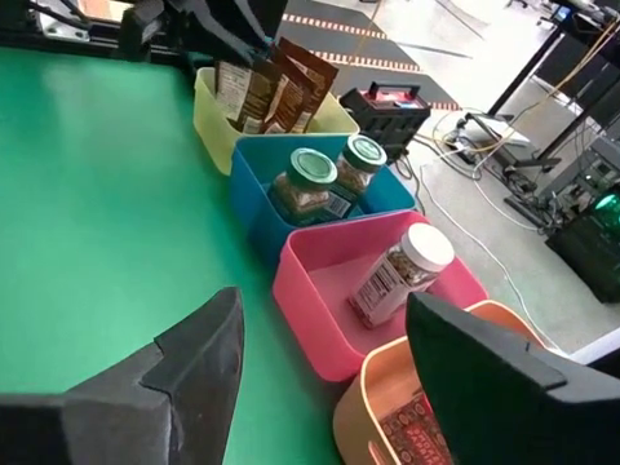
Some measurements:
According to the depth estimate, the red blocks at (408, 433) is 0.314m from the camera.
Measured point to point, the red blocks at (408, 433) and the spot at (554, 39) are 3.238m apart.
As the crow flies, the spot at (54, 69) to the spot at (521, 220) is 2.651m.
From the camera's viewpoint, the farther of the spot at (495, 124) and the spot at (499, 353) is the spot at (495, 124).
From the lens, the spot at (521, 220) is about 2.604m away.
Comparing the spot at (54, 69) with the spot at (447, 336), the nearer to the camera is the spot at (447, 336).
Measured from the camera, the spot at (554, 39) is 2.797m away.
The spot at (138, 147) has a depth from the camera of 0.453m.
